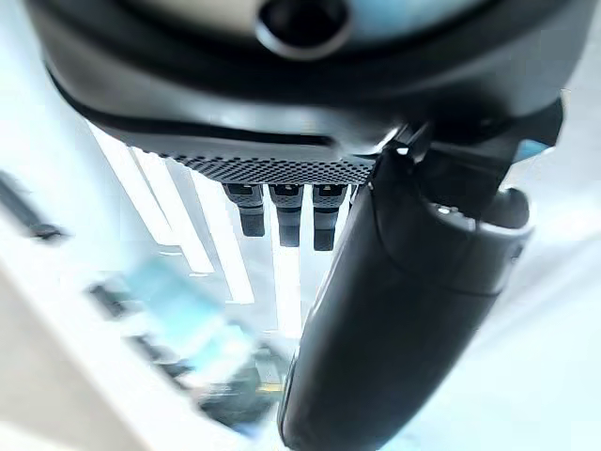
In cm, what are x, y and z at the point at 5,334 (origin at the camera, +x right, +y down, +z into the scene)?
(-98.8, 31.4, 89.5)

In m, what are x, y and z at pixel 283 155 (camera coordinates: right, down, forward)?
(-0.007, -0.019, 0.066)

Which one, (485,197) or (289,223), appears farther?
(289,223)

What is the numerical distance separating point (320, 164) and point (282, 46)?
1.29 inches

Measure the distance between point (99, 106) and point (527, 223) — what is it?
3.16 inches

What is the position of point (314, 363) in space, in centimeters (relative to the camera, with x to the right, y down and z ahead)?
(0.0, 3.3, 7.4)

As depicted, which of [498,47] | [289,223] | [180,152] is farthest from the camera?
[289,223]

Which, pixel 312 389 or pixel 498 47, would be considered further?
pixel 312 389

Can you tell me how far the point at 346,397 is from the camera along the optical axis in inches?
2.77

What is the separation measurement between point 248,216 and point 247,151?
0.359 ft

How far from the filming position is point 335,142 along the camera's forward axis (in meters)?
0.057

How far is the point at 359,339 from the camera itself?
0.207ft

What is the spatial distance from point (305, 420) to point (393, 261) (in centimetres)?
5.8

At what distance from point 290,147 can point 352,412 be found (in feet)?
0.216

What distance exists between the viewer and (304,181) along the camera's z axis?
0.313 ft

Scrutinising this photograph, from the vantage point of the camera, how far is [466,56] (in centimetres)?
4.0

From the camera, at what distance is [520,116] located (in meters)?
0.047

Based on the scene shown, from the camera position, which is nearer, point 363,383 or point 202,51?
point 202,51

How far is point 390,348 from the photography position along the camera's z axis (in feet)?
0.199

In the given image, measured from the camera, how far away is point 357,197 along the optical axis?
6.5cm

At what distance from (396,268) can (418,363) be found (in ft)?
0.073

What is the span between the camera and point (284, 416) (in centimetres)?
9.2

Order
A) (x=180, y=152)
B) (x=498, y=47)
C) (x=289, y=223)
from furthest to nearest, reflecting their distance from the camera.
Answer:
(x=289, y=223)
(x=180, y=152)
(x=498, y=47)
